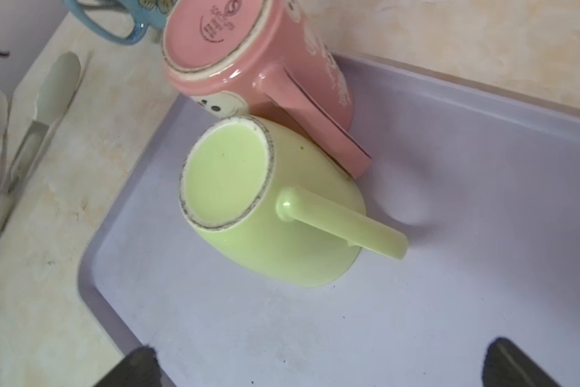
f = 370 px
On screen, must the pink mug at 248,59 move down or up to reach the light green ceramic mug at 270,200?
down
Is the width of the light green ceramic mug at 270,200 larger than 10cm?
no
